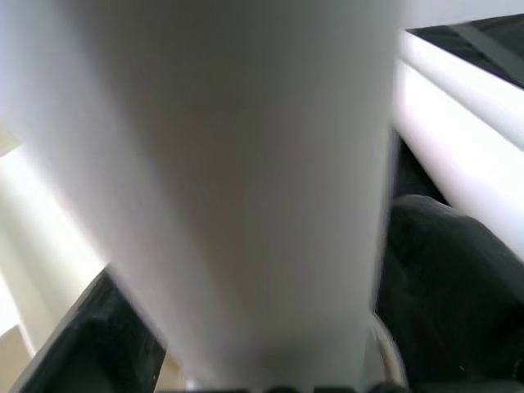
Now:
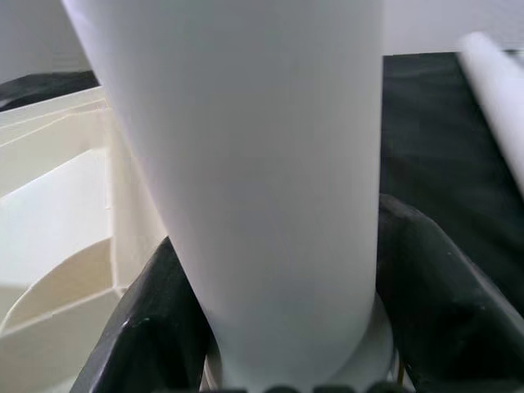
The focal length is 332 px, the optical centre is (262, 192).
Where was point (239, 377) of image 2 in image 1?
out of view
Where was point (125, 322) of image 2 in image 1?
moved
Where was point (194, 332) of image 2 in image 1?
on the gripper
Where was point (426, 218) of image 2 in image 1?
on the gripper
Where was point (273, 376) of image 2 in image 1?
out of view
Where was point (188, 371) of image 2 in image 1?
on the gripper
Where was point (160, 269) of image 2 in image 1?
on the gripper
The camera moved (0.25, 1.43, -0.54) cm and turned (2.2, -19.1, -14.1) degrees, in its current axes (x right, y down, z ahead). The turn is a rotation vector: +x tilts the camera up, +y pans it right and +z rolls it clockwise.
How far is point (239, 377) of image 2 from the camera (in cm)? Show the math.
In image 1: out of view, so can't triangulate
Depth ≈ 6.8 cm
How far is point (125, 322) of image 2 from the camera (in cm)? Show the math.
In image 1: it moved, so can't triangulate
Depth ≈ 5.6 cm
